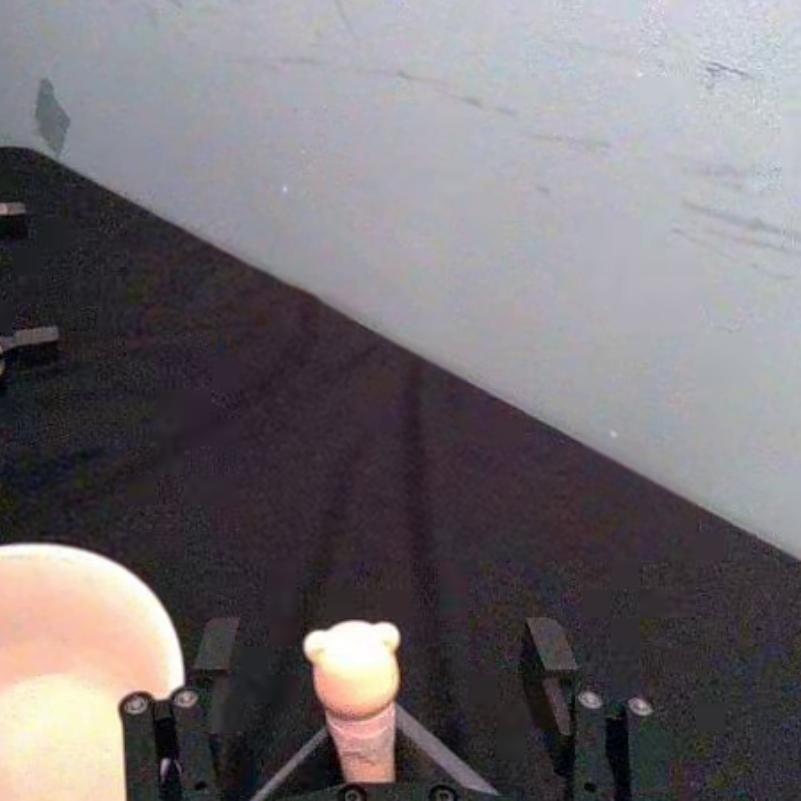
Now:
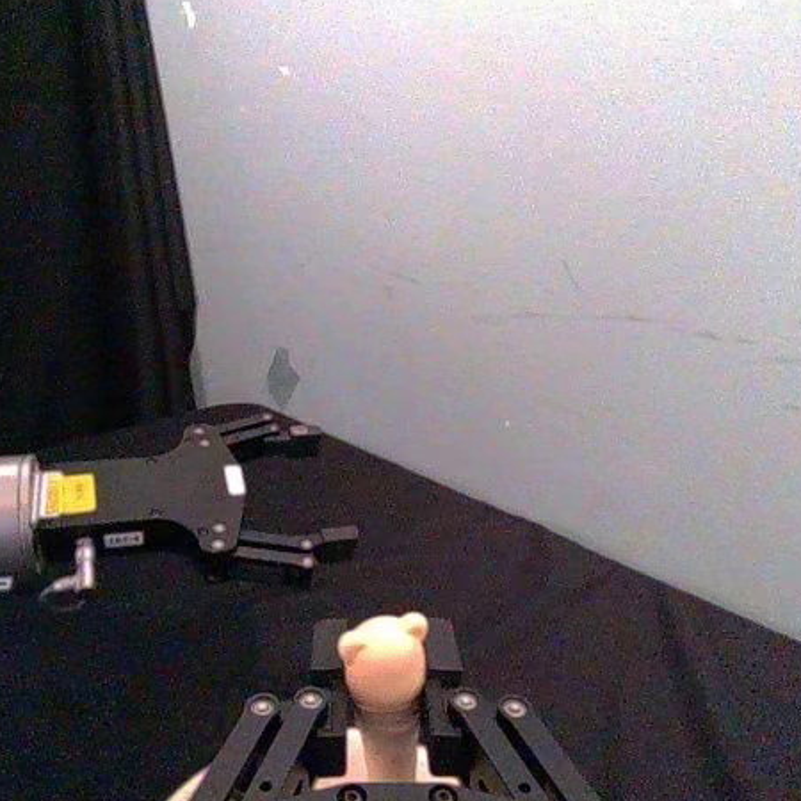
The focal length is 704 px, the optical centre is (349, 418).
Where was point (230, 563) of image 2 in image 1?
out of view
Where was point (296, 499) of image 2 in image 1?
[60, 268]
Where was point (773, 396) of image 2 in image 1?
[529, 174]
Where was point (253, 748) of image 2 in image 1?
on the gripper
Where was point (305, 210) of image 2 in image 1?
out of view
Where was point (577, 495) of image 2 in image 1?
[351, 268]
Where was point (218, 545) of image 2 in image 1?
out of view
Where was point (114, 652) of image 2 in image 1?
out of view
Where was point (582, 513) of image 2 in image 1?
[356, 287]
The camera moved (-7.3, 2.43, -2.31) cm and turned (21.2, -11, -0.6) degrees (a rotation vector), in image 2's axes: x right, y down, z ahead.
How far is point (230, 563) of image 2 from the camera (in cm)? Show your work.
Same point in image 1: out of view, so can't triangulate
Depth by eye ~ 32.7 cm
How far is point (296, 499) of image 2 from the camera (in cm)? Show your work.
Same point in image 1: (60, 268)
Lens distortion: small
Corrected for the turn = (60, 268) rotated by (-21.2, 11, 0.6) degrees = (211, 531)
Parallax in x = 211 - 296 = -85 px
Pixels from centre = 211 - 349 = -138 px
Depth = (focal length * move right - pixels from centre * move ahead) / parallax = (704 * (-7.3) - (-138) * (-2.31)) / (-85) = (-5139.2 - 318.78) / (-85) = -5457.98 / (-85) = 64.2 cm
